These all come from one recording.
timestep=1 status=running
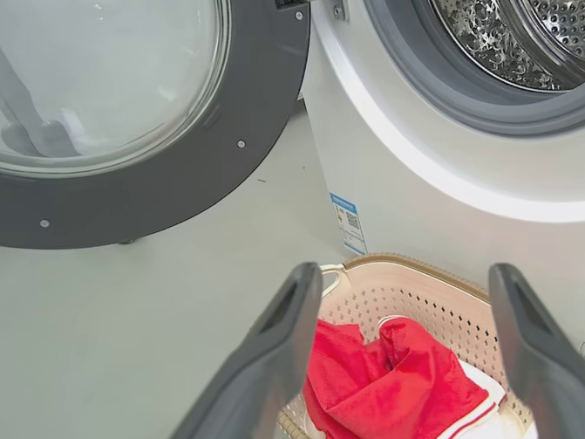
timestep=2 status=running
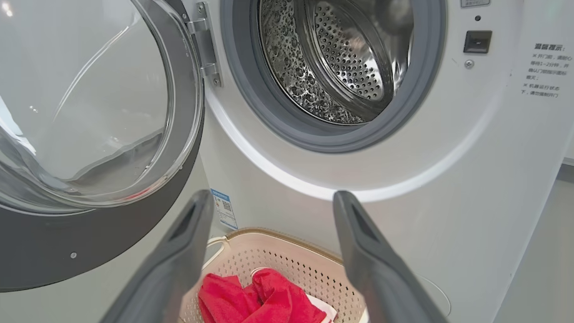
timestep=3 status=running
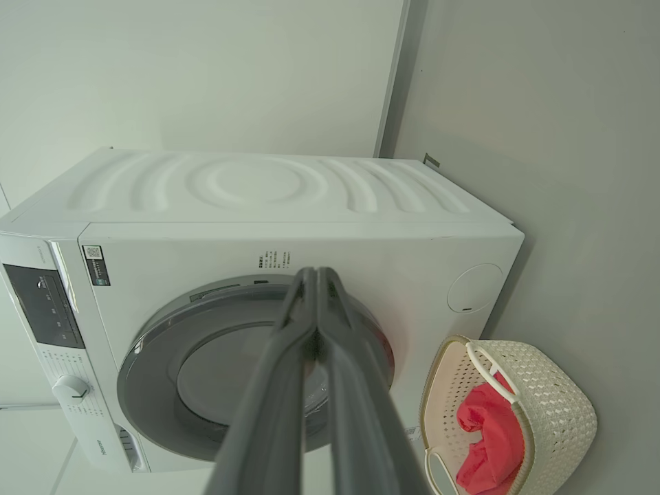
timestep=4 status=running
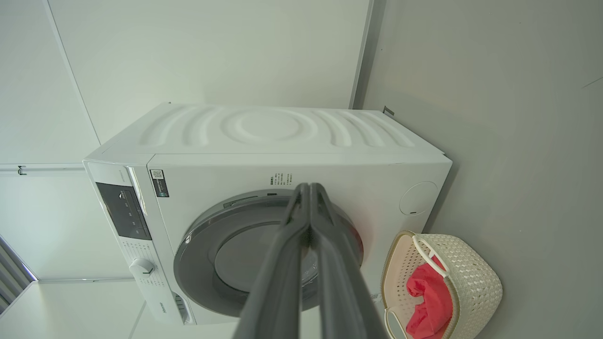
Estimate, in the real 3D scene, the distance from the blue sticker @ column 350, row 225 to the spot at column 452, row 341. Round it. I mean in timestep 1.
25 centimetres
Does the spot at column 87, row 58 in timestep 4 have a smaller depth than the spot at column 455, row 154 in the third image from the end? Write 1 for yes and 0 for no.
0
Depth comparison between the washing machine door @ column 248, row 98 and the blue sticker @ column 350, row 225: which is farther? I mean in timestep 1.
the blue sticker
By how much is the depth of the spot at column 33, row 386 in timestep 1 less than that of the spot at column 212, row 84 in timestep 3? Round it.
19 centimetres
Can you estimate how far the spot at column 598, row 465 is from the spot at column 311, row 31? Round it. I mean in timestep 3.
103 centimetres
